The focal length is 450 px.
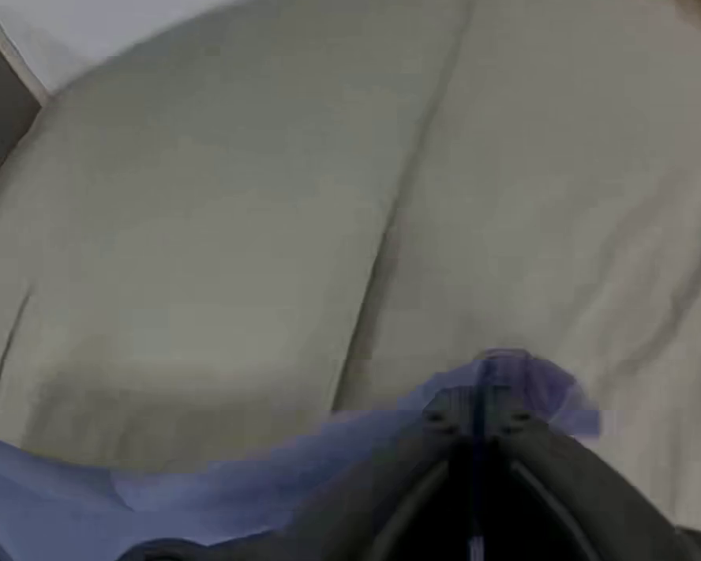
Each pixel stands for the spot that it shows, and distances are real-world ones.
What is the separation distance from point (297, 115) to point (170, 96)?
0.307 metres

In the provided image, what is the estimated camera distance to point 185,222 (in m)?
0.460

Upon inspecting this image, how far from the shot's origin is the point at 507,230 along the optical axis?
311 mm

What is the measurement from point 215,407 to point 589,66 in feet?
1.498

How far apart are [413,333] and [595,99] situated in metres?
0.269

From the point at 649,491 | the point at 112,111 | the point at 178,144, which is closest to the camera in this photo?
the point at 649,491

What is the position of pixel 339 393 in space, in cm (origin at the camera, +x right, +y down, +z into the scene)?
(-1.0, 7.6, 30.3)

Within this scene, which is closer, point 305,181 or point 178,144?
point 305,181

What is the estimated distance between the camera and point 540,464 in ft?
0.231

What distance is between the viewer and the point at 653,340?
9.16 inches

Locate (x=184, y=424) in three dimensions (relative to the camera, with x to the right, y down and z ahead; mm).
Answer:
(-135, 115, 339)

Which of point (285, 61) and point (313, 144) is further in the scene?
point (285, 61)

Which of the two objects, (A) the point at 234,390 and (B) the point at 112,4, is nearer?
(A) the point at 234,390

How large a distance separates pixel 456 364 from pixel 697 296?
6.58 inches

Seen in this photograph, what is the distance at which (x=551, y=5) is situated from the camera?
43.4 cm

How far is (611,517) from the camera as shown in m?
0.054

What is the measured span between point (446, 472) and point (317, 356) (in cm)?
24.9

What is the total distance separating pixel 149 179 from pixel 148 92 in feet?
0.896

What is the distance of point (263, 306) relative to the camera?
36.5cm

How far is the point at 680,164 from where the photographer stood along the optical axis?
0.903 ft

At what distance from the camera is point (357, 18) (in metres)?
0.564

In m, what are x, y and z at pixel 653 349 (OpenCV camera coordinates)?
(0.181, 0.050, 0.230)

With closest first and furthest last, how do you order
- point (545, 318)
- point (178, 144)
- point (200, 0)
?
1. point (545, 318)
2. point (178, 144)
3. point (200, 0)
